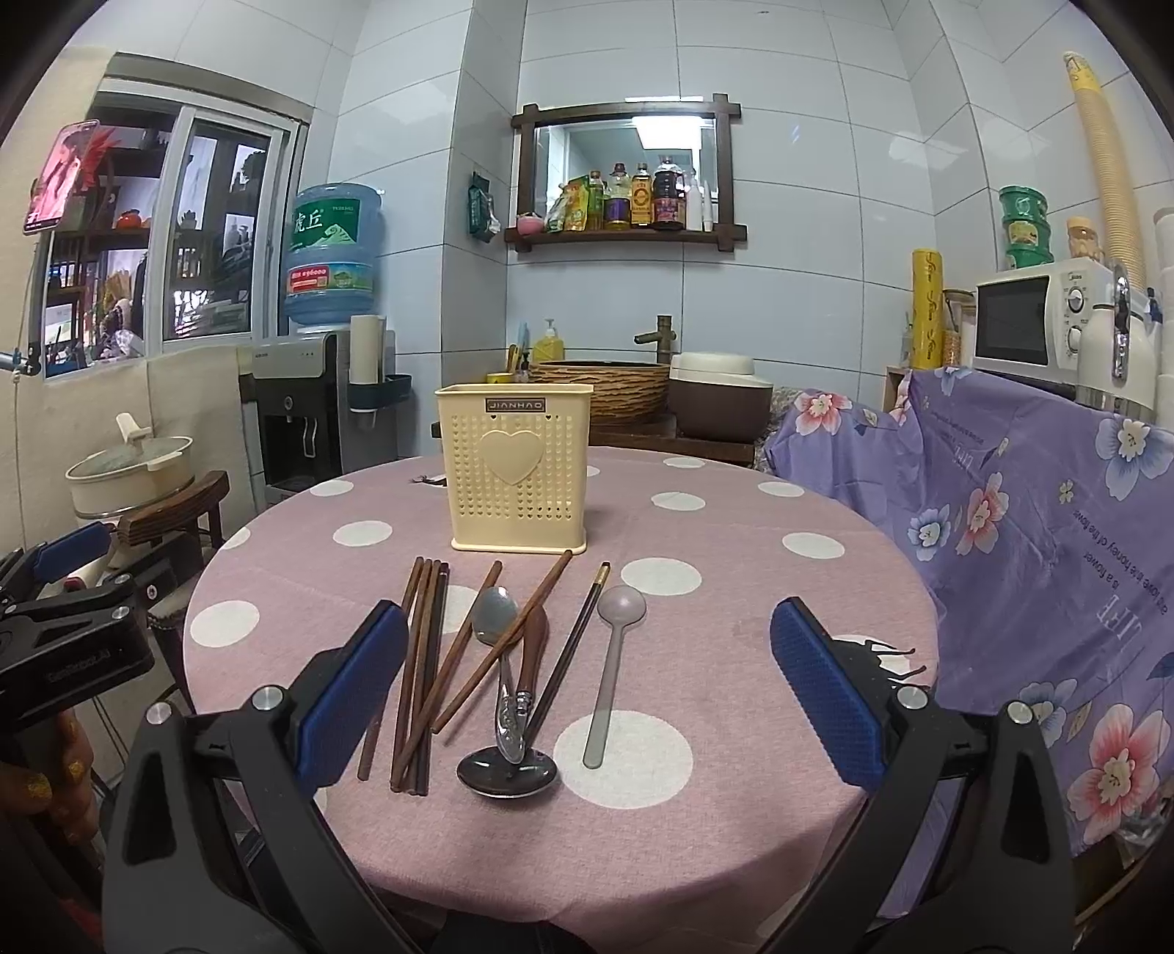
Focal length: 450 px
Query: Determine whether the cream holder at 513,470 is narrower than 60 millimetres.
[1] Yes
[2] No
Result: [2] No
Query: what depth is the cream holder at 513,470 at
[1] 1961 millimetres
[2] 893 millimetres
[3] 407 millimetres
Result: [3] 407 millimetres
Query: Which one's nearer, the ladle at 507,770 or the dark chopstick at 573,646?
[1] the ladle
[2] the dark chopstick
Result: [1] the ladle
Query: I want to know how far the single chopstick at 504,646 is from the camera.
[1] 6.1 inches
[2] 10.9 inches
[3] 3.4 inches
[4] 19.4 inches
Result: [2] 10.9 inches
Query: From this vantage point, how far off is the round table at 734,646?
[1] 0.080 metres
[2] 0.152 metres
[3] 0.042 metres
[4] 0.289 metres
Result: [4] 0.289 metres
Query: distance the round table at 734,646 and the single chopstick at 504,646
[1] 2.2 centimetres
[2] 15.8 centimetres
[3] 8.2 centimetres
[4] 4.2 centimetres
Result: [2] 15.8 centimetres
